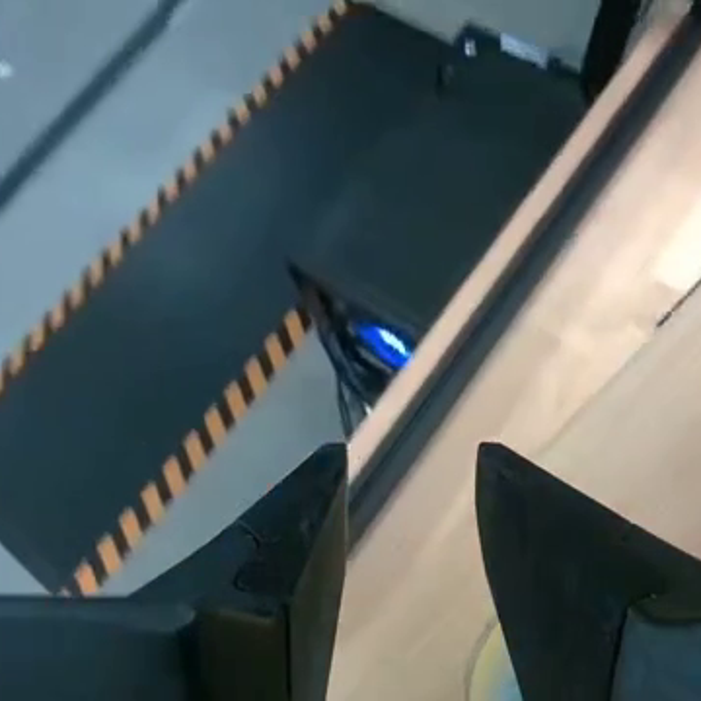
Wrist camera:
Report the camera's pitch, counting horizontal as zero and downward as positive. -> about 70 deg
